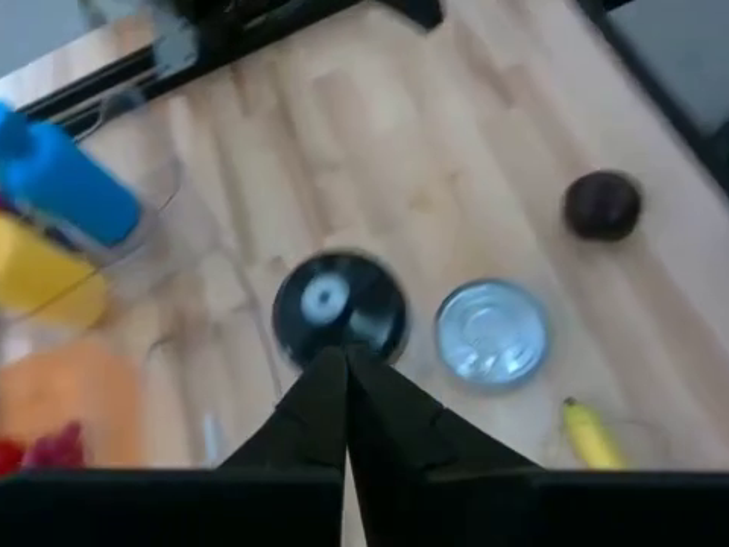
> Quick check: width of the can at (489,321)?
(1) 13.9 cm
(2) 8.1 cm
(2) 8.1 cm
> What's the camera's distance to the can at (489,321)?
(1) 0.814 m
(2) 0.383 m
(2) 0.383 m
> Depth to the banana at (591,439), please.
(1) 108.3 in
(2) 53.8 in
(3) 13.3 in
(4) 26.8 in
(3) 13.3 in
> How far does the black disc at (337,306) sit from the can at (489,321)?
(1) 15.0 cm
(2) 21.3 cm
(2) 21.3 cm
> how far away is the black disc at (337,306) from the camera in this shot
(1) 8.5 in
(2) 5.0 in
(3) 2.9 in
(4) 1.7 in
(1) 8.5 in
